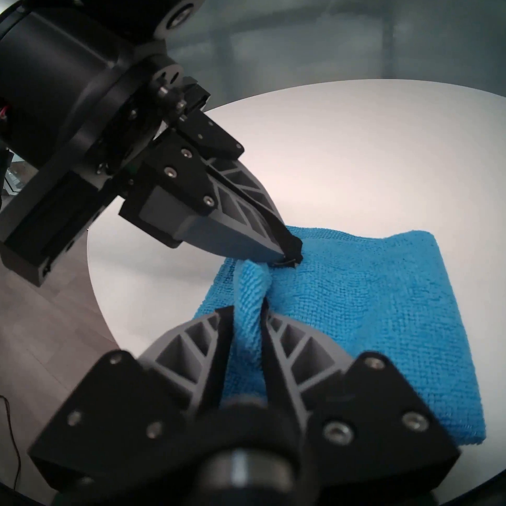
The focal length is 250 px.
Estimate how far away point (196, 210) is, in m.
0.10
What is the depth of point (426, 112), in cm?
37.4
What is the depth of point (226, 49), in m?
0.89
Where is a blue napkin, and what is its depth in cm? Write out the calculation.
Pixel: (380, 296)
Endpoints: (208, 291), (468, 343)
Size in pixels = sqrt((468 - 208)**2 + (343 - 291)**2) = 265 px
Actual size ~ 13.0 cm
Distance from the camera = focal length * actual size / size in pixels = 250 * 13.0 / 265 = 12.3 cm
